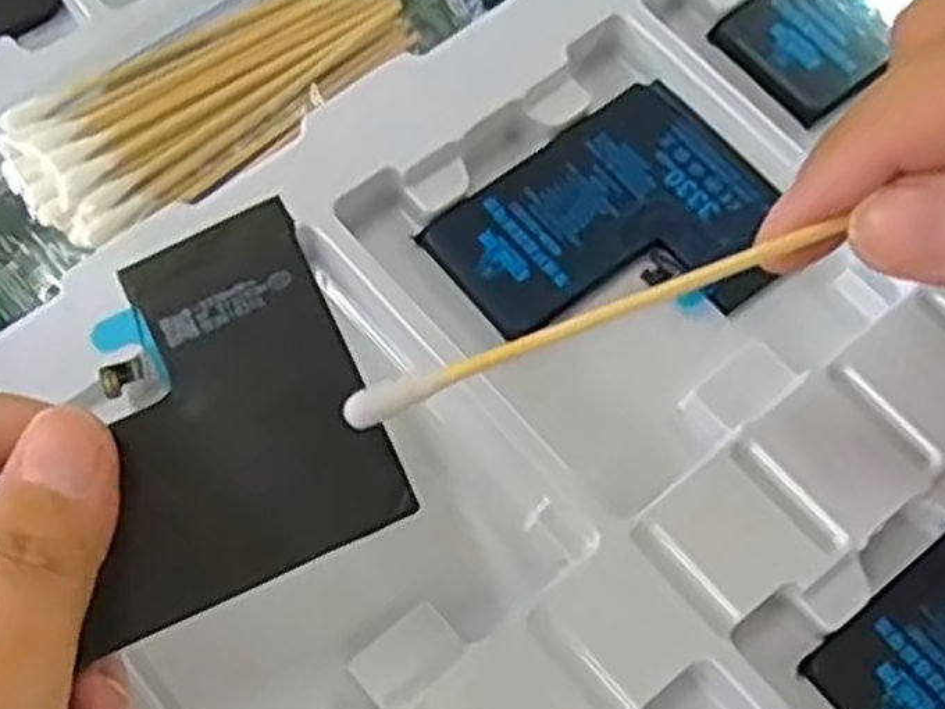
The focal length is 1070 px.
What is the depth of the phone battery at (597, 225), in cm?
25.6
